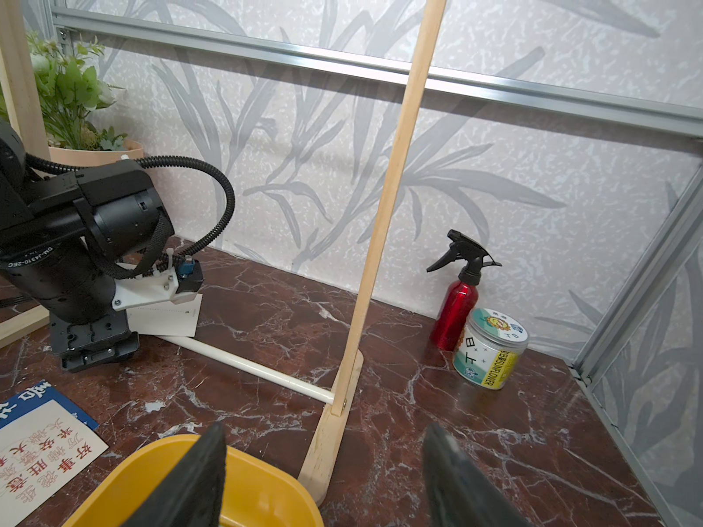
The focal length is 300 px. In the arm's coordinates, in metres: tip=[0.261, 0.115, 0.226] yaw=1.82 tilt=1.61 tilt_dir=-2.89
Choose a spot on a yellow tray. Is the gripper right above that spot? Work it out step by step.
Yellow tray: pixel (257, 484)
Going straight down, the gripper lands: below the image
Offset right in the image ≈ -0.031 m
Offset up in the image ≈ 0.084 m
Image right, in the arm's axes = (cos(yaw), sin(yaw)) = (cos(1.82), sin(1.82)) = (-0.247, 0.969)
Image up, in the arm's axes = (-sin(yaw), cos(yaw)) = (-0.969, -0.247)
Move = offset right × image right + offset up × image up = -0.031 × (-0.247, 0.969) + 0.084 × (-0.969, -0.247) = (-0.074, -0.051) m
Target = tip + move = (0.261, 0.115) + (-0.074, -0.051) = (0.187, 0.064) m
Distance to move = √((-0.074)² + (-0.051)²) = 0.090 m
Lined up (within 0.02 m)? 0.090 ≥ 0.02, so no
